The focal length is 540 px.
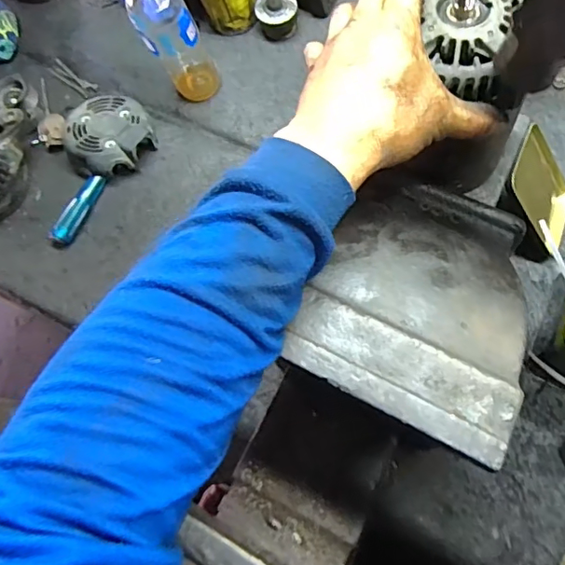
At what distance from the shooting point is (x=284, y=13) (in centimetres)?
68.7

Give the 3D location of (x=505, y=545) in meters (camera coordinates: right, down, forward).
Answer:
(0.206, 0.233, 0.523)

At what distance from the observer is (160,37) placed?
1.919 ft

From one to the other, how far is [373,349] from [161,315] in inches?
5.00

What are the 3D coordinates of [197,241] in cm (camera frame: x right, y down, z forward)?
(-4.3, -2.4, 28.4)

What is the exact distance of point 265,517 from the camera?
1.387ft

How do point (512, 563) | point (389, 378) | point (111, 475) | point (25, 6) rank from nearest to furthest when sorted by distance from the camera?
point (111, 475)
point (389, 378)
point (512, 563)
point (25, 6)

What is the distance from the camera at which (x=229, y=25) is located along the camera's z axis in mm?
717

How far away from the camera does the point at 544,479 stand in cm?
53.3

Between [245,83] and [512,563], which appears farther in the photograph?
[245,83]

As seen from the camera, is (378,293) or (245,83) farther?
(245,83)

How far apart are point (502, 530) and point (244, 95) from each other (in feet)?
1.89

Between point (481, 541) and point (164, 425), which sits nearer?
point (164, 425)

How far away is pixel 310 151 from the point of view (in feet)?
0.97

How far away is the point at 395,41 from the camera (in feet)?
0.98

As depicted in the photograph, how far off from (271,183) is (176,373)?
10.5cm

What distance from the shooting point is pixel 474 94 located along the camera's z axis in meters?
0.33

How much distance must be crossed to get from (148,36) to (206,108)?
5.76 inches

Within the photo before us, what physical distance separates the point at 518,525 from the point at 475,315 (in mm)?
295

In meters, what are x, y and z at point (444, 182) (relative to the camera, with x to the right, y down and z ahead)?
(0.140, -0.088, 0.443)

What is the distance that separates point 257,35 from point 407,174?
0.43m

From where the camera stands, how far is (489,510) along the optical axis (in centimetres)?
52.9

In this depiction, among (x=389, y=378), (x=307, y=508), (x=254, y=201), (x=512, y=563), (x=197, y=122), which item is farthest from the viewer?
(x=197, y=122)
